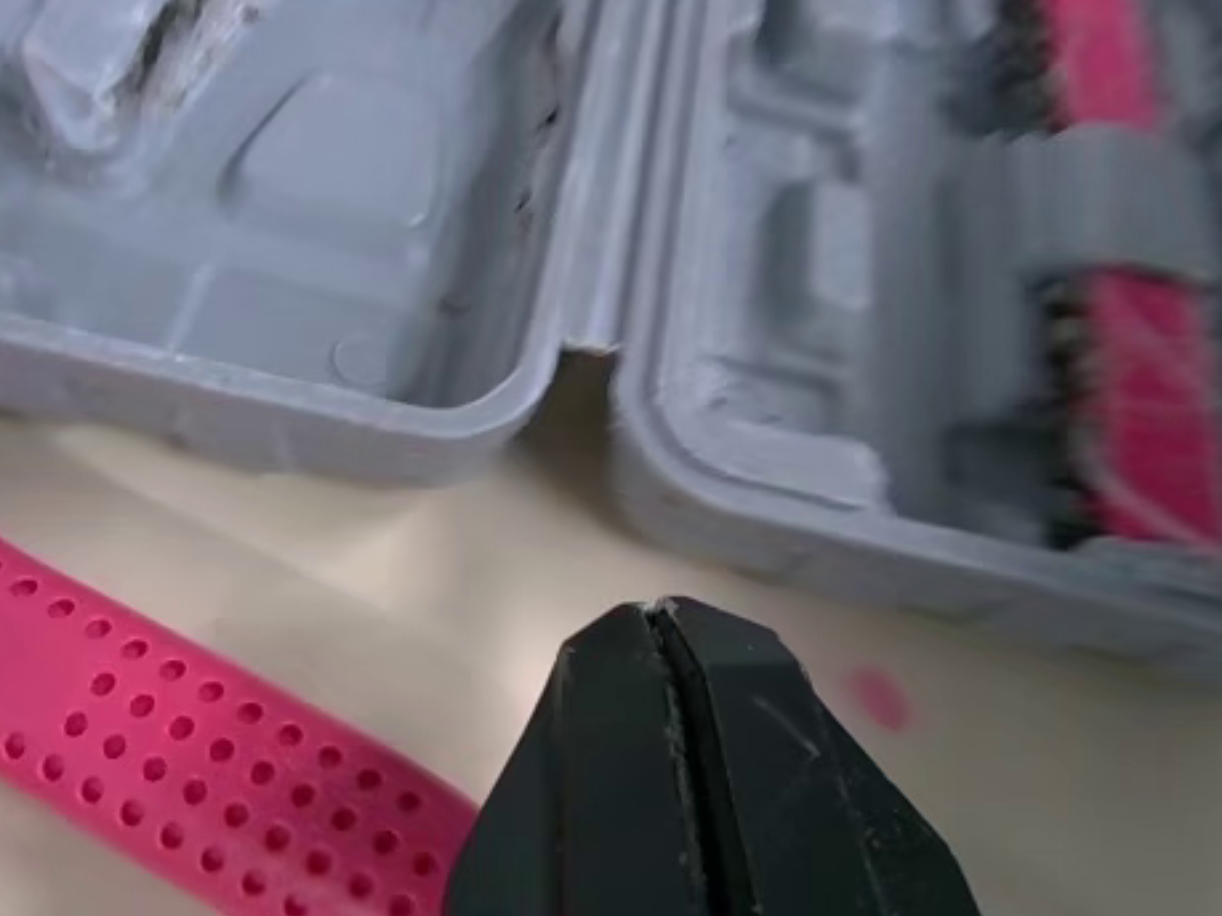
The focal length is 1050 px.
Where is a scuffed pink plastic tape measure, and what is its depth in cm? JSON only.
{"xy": [222, 784], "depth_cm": 10.1}
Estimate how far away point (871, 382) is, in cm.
14.0
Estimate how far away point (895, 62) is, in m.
0.172
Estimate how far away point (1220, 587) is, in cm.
12.7
